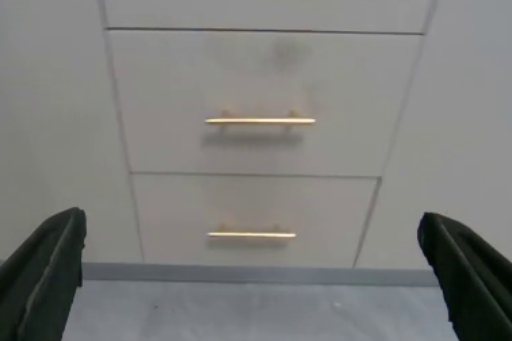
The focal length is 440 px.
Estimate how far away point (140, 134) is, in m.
0.653
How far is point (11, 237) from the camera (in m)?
0.822
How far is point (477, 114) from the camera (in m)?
0.617
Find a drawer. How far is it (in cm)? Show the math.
Location: (262, 75)
Edge pixels: (121, 101), (401, 106)
Apparent size = √((401 - 121)² + (106 - 101)²) = 280 px
True size ≈ 39.1 cm
Depth = focal length × true size / apparent size = 440 × 39.1 / 280 = 61.4 cm
